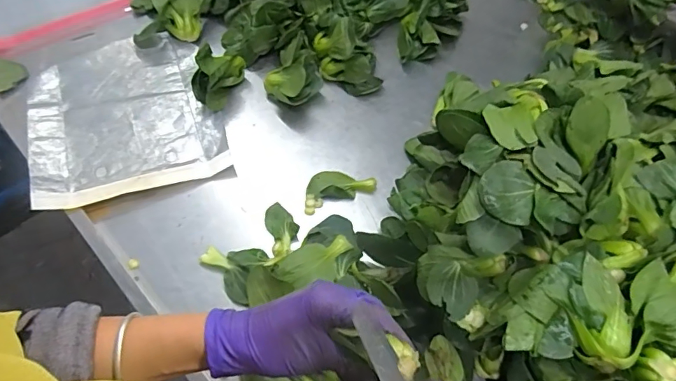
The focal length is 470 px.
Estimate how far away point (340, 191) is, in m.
0.678
